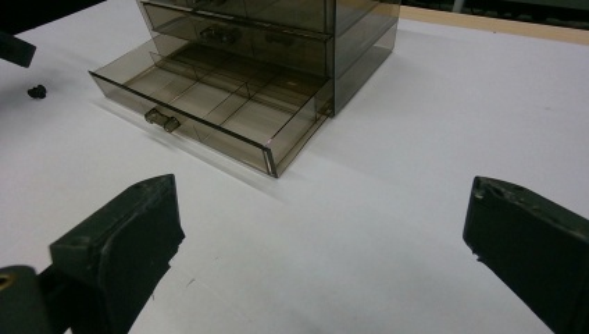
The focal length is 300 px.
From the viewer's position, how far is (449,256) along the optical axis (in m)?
0.167

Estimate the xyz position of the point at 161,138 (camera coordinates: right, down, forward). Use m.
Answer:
(-0.114, -0.024, 0.260)

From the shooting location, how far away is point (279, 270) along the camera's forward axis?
6.72 inches

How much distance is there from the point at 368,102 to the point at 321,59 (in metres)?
0.068

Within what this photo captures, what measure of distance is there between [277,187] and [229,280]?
0.228 ft

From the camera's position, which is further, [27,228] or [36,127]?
[36,127]

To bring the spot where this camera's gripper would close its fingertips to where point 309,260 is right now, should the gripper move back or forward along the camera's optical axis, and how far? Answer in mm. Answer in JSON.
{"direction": "forward", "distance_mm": 60}

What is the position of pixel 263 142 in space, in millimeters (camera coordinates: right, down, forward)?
(-25, -19, 244)

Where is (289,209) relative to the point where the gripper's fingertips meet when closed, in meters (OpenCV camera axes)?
(-0.012, 0.022, 0.086)

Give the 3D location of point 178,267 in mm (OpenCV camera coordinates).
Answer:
(-68, 59, 177)

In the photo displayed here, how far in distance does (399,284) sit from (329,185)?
76mm

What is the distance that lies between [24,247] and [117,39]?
1.050ft

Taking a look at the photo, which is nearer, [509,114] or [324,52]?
[324,52]

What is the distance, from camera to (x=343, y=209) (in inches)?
7.65

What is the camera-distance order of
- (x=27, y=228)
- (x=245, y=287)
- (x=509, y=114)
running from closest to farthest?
(x=245, y=287)
(x=27, y=228)
(x=509, y=114)

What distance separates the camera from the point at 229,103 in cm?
28.3

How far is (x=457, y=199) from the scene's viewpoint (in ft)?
0.628

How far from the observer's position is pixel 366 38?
25.0 cm

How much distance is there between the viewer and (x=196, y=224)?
0.644ft

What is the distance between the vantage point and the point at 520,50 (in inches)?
11.90

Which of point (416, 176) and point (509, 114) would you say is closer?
point (416, 176)

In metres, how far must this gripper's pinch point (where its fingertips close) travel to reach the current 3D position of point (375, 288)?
0.082

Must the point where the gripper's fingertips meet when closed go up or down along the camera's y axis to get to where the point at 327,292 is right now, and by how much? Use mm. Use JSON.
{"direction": "down", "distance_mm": 60}

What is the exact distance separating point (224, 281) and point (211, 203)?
0.057 m

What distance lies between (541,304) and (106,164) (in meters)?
0.274

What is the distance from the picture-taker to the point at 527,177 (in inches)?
7.79

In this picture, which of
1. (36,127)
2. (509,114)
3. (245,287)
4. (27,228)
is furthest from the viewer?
(36,127)
